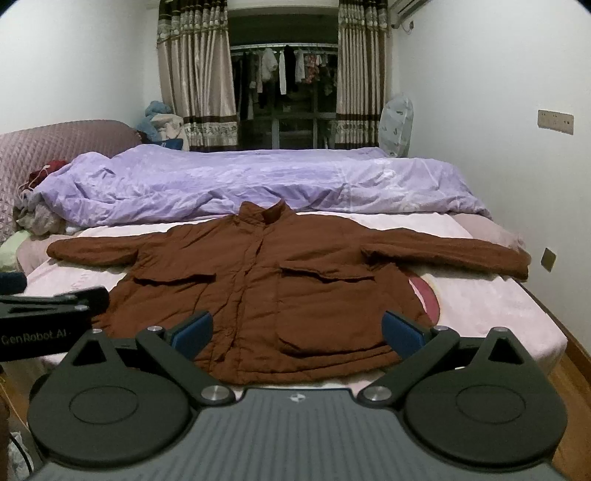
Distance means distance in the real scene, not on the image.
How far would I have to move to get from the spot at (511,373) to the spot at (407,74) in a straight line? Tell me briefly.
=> Estimated: 302.9 cm.
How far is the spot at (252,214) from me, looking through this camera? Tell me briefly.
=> Estimated at 74.3 cm.
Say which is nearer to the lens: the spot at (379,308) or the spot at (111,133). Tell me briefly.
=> The spot at (379,308) is closer.
